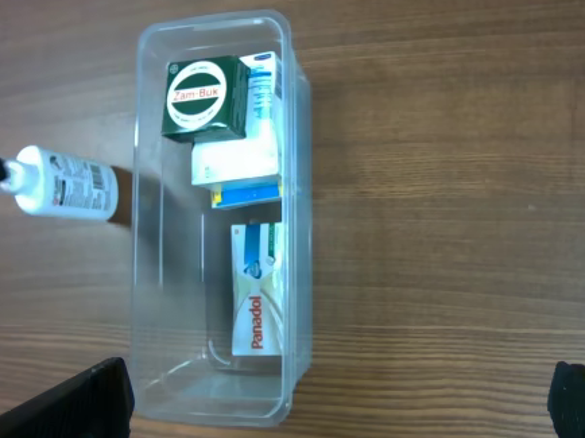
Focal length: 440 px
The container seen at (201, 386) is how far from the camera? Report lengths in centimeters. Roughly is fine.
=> 39 cm
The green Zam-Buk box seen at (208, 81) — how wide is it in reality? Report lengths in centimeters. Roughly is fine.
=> 7 cm
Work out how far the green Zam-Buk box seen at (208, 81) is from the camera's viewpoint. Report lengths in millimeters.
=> 344 mm
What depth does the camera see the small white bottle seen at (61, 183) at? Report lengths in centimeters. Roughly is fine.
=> 39 cm
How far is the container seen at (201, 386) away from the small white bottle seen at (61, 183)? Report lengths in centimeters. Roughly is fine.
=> 22 cm
